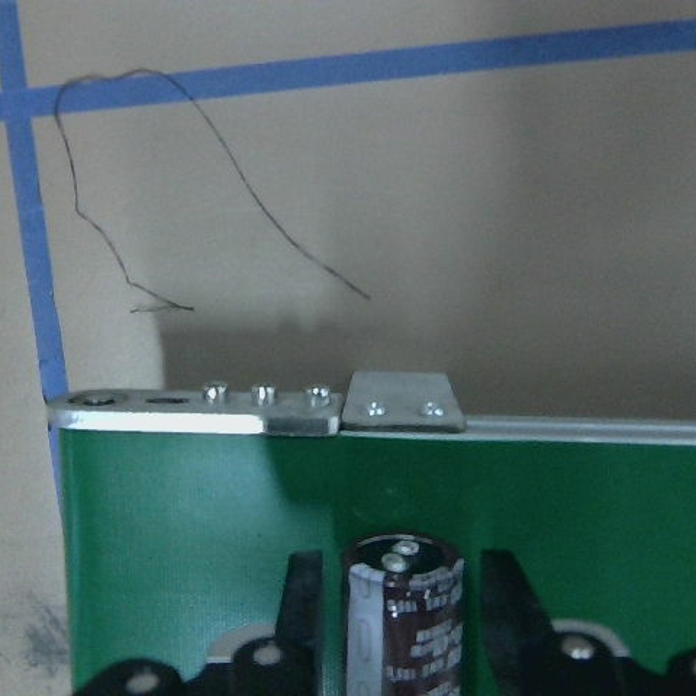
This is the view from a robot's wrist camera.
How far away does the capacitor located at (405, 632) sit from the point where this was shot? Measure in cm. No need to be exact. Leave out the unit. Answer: 15
